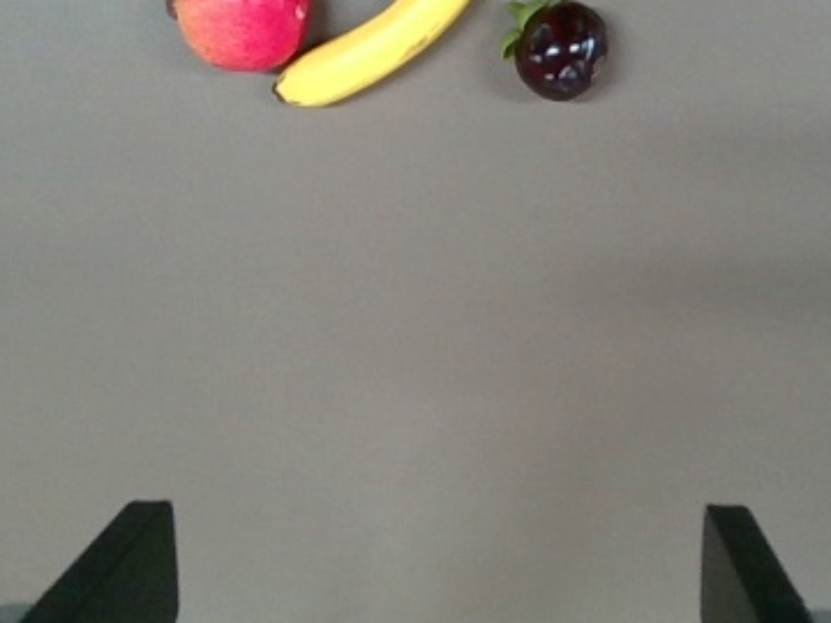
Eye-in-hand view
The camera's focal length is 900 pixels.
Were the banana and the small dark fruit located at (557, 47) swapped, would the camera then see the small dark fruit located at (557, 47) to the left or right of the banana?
left
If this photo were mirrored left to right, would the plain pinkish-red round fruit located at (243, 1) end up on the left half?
no
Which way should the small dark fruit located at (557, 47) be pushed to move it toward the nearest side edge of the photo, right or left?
right
